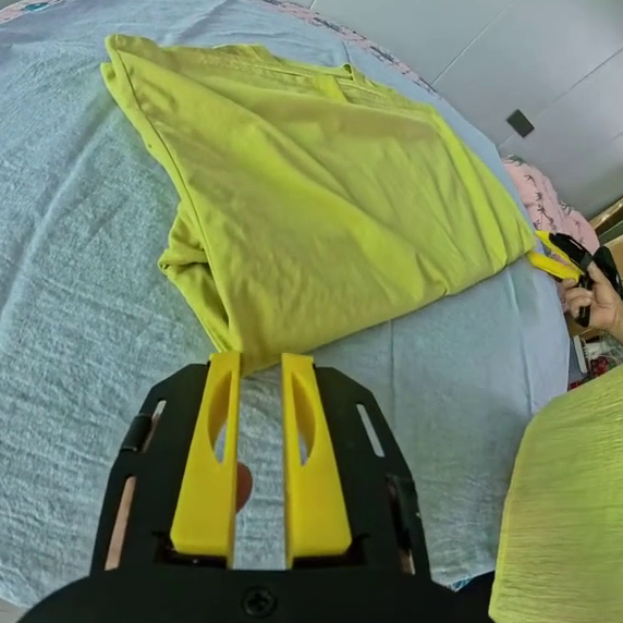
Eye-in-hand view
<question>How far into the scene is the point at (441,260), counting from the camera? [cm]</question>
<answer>46.1 cm.</answer>
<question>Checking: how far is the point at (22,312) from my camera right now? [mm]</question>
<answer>167 mm.</answer>
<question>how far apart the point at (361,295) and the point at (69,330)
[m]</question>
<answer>0.281 m.</answer>
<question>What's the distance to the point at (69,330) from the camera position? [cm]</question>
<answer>18.3 cm.</answer>
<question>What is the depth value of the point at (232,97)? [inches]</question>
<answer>15.0 in.</answer>
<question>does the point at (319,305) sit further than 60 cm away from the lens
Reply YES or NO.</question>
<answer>NO.</answer>
